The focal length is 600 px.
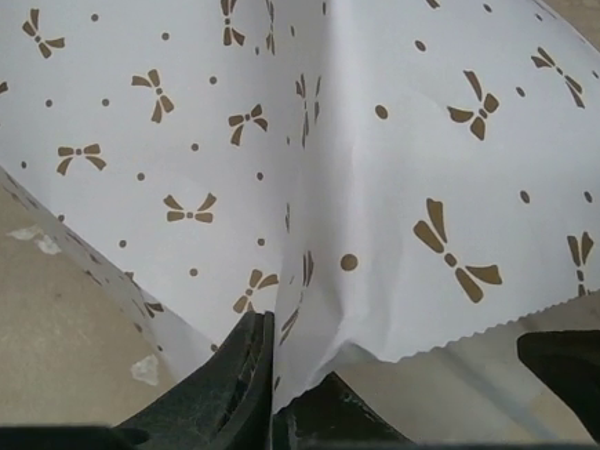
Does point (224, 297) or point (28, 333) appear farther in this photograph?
point (28, 333)

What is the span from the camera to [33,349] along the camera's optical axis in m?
0.336

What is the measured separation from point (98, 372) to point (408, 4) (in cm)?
28.2

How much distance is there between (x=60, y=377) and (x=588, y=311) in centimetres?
32.2

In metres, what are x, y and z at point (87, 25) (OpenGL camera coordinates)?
(-0.067, 0.063, -0.186)

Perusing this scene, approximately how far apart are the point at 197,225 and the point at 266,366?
0.076 metres

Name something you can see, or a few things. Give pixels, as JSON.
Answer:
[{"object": "paper bag", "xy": [265, 94]}]

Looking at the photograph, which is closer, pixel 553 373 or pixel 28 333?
pixel 553 373

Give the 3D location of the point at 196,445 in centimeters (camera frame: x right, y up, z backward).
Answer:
(-1.2, -2.6, -6.9)

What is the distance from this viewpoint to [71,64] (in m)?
0.187

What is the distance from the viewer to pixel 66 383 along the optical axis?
336 millimetres

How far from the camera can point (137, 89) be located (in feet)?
0.604

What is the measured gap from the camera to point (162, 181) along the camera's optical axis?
0.182 metres

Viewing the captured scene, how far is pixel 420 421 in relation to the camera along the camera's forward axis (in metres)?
0.357

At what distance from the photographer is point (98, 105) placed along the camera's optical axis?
18.5 cm

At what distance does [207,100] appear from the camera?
0.592 feet

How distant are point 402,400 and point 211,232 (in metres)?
0.225

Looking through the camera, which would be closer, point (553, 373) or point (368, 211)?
point (368, 211)
